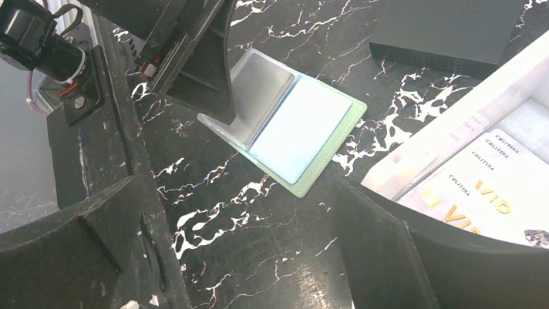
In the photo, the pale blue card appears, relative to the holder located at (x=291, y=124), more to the right.
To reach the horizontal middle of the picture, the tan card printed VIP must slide left.
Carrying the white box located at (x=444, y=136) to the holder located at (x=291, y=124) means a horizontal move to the left in the frame.
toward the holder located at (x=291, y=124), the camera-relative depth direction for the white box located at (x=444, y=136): farther
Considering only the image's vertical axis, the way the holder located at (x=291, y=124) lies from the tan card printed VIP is up.
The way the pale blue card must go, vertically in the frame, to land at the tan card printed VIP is down.
